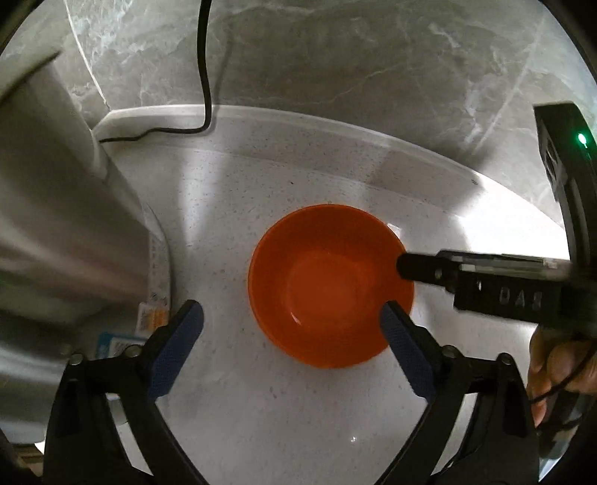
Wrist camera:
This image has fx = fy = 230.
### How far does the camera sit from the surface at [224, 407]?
approx. 14.1 cm

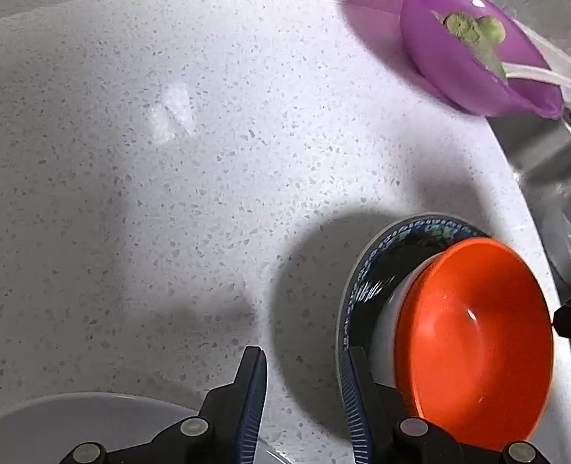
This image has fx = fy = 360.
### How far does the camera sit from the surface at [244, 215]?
approx. 22.9 cm

